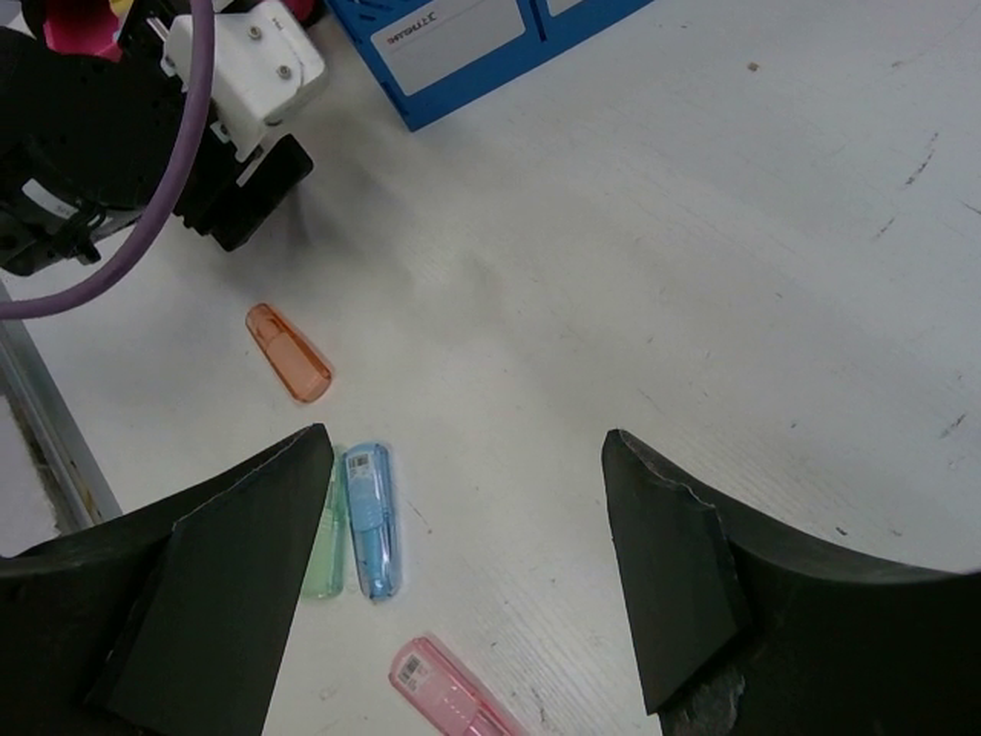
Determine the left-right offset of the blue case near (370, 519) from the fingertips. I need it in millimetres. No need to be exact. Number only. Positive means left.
60

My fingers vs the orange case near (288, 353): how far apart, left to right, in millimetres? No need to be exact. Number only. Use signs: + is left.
123

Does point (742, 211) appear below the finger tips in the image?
nope

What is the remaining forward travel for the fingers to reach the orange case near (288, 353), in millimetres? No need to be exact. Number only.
170

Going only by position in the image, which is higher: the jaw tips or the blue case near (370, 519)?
the jaw tips

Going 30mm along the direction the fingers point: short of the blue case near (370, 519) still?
yep

